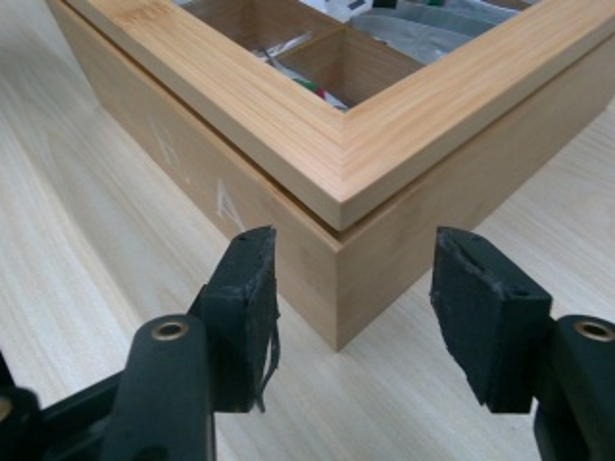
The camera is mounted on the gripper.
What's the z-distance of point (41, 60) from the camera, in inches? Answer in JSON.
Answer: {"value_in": 12.5}
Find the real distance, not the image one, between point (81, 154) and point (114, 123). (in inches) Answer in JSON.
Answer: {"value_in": 1.2}
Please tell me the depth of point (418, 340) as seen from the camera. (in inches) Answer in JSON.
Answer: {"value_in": 6.7}
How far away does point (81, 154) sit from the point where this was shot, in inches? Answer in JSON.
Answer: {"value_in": 9.8}
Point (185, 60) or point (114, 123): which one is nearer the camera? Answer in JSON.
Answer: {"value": "point (185, 60)"}
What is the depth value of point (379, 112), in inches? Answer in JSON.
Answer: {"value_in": 4.5}
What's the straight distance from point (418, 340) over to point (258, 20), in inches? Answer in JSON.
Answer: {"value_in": 7.1}
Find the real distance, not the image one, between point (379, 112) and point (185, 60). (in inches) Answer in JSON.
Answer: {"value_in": 2.6}
